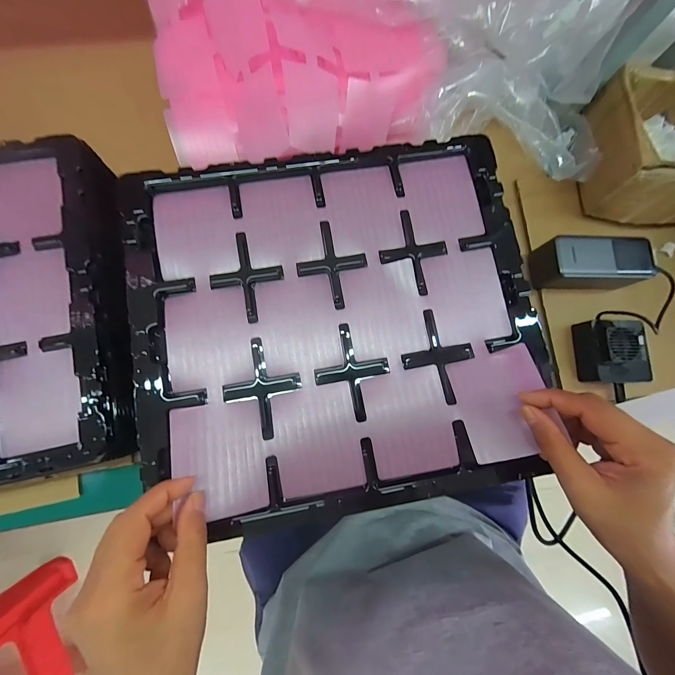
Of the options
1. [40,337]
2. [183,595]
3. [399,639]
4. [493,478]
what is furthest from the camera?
[493,478]

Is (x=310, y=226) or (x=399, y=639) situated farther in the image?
(x=310, y=226)

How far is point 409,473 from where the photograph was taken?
0.279 metres

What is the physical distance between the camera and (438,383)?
294 millimetres

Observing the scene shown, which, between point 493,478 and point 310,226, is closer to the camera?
point 310,226

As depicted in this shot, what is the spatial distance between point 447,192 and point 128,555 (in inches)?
15.38

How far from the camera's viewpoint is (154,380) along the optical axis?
0.276 meters

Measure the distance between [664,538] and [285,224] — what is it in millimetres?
382

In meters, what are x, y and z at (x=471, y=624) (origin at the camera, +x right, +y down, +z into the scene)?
(0.097, 0.208, 0.235)

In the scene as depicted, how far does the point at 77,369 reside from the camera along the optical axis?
299 mm

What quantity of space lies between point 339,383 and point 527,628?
216mm

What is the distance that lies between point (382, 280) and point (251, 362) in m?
0.145

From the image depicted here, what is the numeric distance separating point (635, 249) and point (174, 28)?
64.1 centimetres

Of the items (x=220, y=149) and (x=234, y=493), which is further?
(x=220, y=149)

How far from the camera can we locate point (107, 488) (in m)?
0.380

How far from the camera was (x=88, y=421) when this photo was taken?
0.291m

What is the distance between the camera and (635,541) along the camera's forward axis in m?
0.223

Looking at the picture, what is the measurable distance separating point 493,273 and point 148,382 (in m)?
0.335

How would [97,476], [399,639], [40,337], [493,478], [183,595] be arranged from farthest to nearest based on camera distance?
1. [493,478]
2. [97,476]
3. [40,337]
4. [399,639]
5. [183,595]

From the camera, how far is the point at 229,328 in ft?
0.961

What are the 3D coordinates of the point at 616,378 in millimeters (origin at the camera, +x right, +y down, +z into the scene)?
(345, 51, 401)

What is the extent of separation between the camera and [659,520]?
217mm

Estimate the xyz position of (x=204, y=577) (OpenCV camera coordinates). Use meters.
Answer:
(-0.087, 0.158, 0.213)
